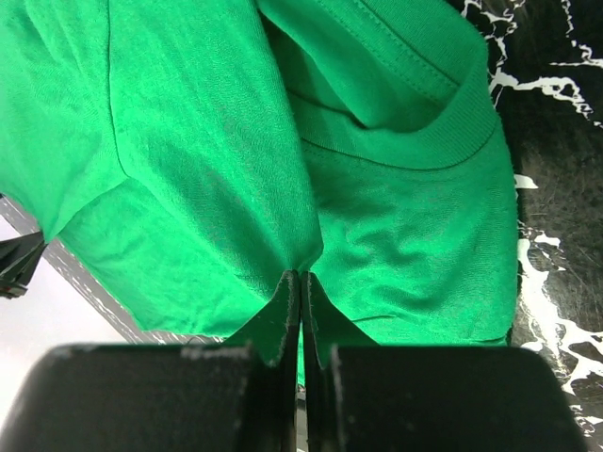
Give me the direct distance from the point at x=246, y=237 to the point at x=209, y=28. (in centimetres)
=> Roughly 9.6 cm
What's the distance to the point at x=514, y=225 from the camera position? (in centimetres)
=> Roughly 13.6 cm
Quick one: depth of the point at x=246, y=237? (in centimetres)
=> Roughly 19.0 cm
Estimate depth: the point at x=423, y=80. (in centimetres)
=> Roughly 12.0 cm
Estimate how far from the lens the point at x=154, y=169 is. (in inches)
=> Roughly 8.4 in
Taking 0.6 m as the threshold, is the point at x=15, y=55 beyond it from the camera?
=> Nope
